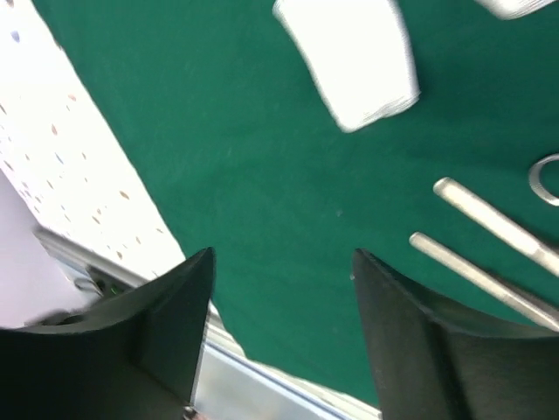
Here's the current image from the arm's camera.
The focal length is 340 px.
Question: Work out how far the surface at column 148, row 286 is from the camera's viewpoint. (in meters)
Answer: Approximately 0.101 m.

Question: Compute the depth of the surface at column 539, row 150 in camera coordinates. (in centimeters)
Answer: The depth is 14.7 cm.

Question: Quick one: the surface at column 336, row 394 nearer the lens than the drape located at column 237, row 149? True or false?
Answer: false

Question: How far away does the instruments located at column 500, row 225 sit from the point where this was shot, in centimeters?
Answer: About 17.3 cm from the camera.

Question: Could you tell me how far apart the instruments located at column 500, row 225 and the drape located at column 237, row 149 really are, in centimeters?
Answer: I'd say 17.1 cm.

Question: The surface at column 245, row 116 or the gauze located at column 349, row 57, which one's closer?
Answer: The gauze located at column 349, row 57 sits closer.

